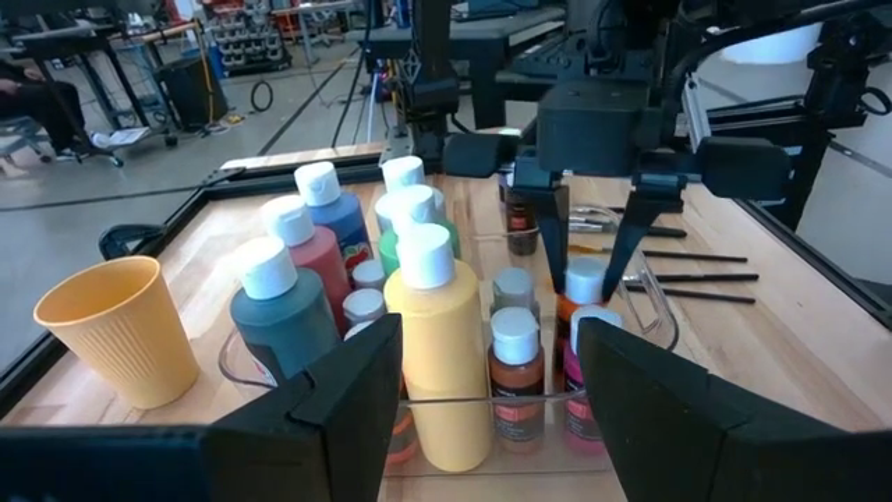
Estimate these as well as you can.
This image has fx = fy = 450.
If the green bottle at <413, 207> tows the orange cup behind it, which way is the pair heading in the image, right or left?
right
On which side of the orange cup, left or right as the camera sees it, should a brace go so it doesn't tip when the gripper pushes it sideways?
left
Going from the bottom of the image toward the top, which do you get to later: the small purple bottle at <336, 211> or the orange cup?
the small purple bottle
